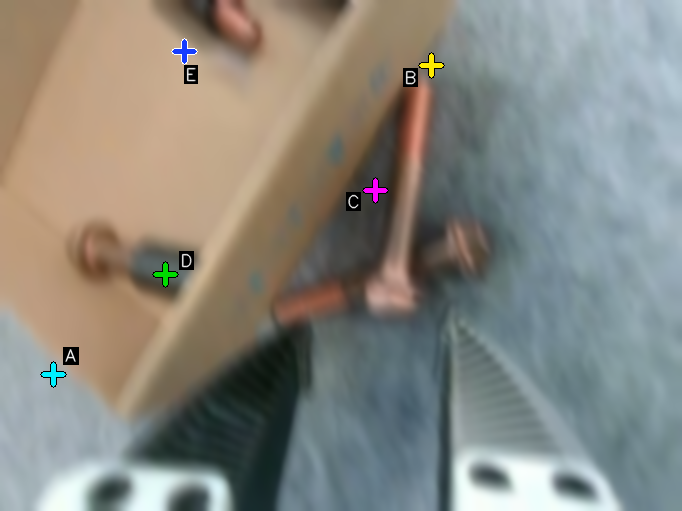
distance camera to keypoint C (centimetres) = 16
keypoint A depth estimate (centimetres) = 21
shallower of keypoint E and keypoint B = keypoint B
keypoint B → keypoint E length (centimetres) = 10
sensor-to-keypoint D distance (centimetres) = 17
